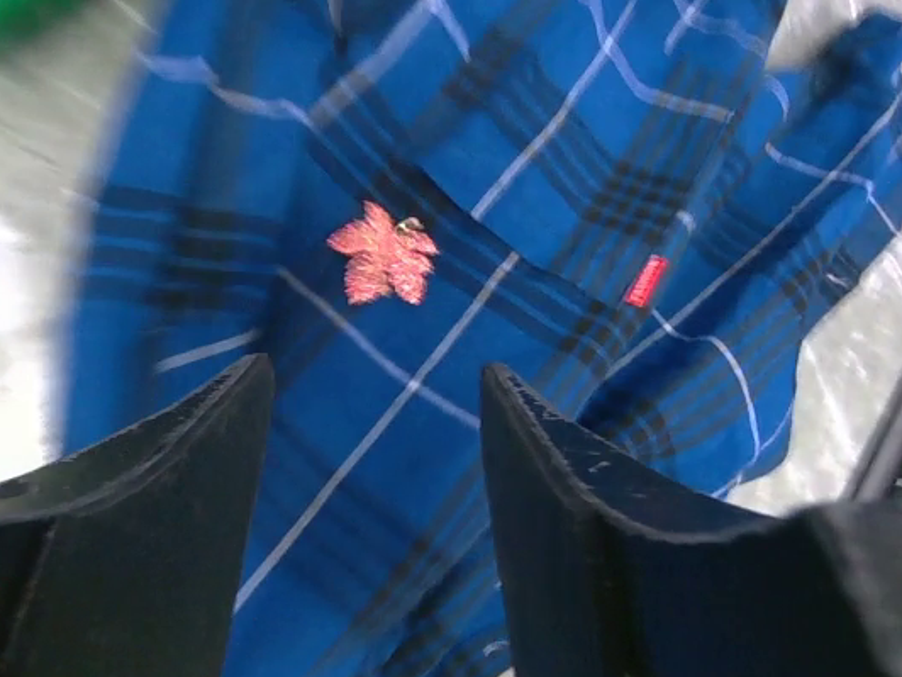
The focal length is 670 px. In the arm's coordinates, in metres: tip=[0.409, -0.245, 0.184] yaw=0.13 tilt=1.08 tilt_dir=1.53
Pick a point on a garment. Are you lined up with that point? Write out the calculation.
Garment: at (497, 63)
Going straight down, the gripper lands at: (294, 389)
Gap right in the image ≈ 0.079 m
Gap up in the image ≈ 0.140 m
Image right, in the arm's axes = (cos(yaw), sin(yaw)) = (cos(0.13), sin(0.13)) = (0.992, 0.130)
Image up, in the arm's axes = (-sin(yaw), cos(yaw)) = (-0.130, 0.992)
Move = gap right · image right + gap up · image up = 0.079 · (0.992, 0.130) + 0.140 · (-0.130, 0.992) = (0.060, 0.149) m
Goal = tip + move = (0.409, -0.245) + (0.060, 0.149) = (0.469, -0.096) m
Distance to move = √(0.060² + 0.149²) = 0.161 m
Lined up (within 0.02 m)? 0.161 ≥ 0.02, so no
